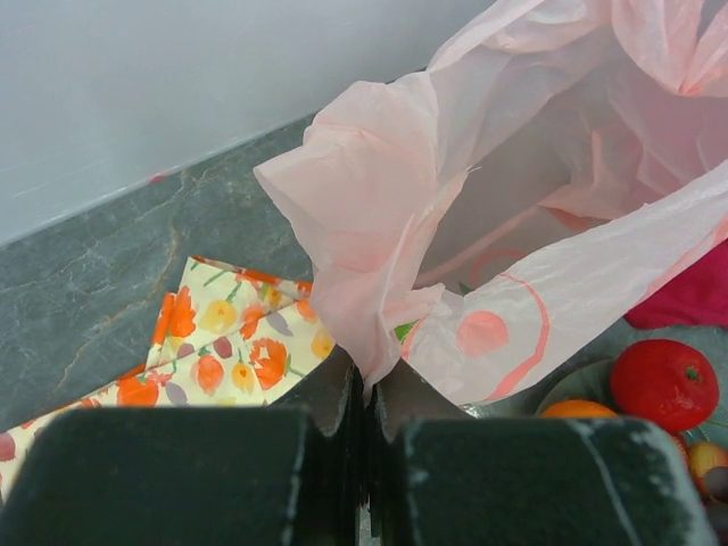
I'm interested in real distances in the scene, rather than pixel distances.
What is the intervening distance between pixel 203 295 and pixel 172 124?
0.165 m

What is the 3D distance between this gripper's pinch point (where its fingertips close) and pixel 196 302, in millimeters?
287

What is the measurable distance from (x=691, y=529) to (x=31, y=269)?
0.531 meters

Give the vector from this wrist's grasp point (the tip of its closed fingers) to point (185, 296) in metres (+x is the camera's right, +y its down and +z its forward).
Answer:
(-0.161, 0.001, 0.244)

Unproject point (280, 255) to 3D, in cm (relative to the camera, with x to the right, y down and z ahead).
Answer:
(-9.1, -2.0, 44.9)

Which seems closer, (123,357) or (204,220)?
(123,357)

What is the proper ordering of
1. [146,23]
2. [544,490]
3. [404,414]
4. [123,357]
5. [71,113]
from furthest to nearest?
[123,357] > [71,113] > [146,23] > [404,414] > [544,490]

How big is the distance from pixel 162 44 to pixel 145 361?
10.69 inches

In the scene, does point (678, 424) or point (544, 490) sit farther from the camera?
point (678, 424)

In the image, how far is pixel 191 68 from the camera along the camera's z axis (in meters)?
0.370

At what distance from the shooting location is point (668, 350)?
368mm

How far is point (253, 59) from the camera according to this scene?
1.291ft

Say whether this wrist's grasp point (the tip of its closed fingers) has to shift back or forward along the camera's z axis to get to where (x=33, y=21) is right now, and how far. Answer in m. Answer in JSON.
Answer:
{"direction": "forward", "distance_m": 0.131}

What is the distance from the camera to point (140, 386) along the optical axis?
382 millimetres

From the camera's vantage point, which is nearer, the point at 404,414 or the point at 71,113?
the point at 404,414

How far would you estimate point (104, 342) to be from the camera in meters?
0.414

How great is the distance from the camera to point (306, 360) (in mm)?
386

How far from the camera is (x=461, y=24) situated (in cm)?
49.0

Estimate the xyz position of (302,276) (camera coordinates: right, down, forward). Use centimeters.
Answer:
(-6.8, 0.2, 44.5)

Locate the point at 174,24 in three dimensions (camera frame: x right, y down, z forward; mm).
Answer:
(-145, -186, 327)

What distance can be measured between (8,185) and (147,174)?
11.5 centimetres

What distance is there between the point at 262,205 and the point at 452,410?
415mm

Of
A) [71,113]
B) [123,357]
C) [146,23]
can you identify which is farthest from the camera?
[123,357]

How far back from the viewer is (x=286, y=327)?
0.392 m

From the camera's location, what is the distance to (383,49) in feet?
1.532

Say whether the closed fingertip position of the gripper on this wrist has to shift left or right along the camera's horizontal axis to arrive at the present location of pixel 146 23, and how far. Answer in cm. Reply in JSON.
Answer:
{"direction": "left", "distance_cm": 15.9}

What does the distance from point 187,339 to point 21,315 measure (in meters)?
0.169
